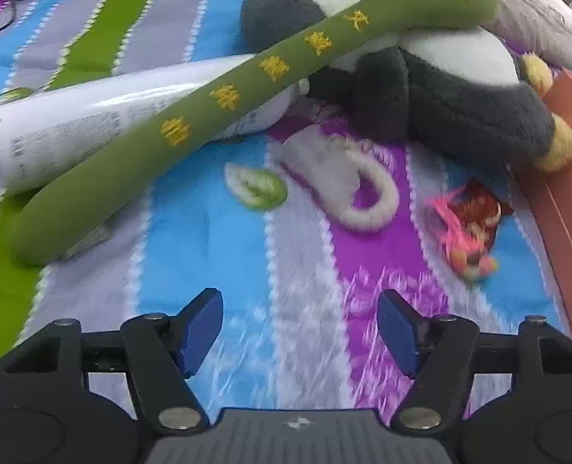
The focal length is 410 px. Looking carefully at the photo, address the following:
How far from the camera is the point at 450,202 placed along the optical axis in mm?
318

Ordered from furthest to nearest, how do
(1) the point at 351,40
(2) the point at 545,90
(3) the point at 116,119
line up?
(2) the point at 545,90 > (1) the point at 351,40 > (3) the point at 116,119

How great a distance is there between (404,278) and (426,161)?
0.123 metres

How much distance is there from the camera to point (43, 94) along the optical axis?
213 millimetres

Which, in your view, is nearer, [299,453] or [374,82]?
[299,453]

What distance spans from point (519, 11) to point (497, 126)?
420 mm

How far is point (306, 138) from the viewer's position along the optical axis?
0.284m

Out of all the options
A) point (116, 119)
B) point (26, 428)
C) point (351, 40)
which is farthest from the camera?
point (351, 40)

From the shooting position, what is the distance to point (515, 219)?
33.3cm

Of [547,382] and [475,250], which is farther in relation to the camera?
[475,250]

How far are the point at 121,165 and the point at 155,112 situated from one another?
0.137 ft

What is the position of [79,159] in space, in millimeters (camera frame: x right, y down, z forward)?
(-123, -41, 217)

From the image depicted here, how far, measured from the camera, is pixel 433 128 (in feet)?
0.998

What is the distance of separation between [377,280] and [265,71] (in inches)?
5.89

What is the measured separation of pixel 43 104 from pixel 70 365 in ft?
0.650

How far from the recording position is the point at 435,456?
0.051 metres

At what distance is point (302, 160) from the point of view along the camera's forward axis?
0.927 feet

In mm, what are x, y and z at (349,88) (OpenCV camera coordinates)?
(50, -114, 307)

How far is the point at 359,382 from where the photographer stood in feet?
0.711

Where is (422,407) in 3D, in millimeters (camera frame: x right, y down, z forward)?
(24, 31, 64)

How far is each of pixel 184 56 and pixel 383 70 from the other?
171 mm

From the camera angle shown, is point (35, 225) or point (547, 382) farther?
point (35, 225)

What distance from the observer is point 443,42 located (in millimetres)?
288
